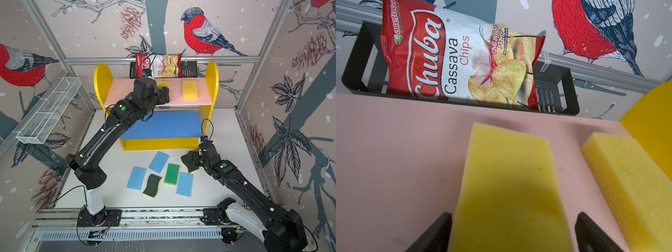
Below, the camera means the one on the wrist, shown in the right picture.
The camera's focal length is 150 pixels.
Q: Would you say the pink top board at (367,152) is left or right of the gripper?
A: Pretty sure it's left.
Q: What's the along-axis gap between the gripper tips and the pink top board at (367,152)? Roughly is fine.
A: Close to 4 centimetres.
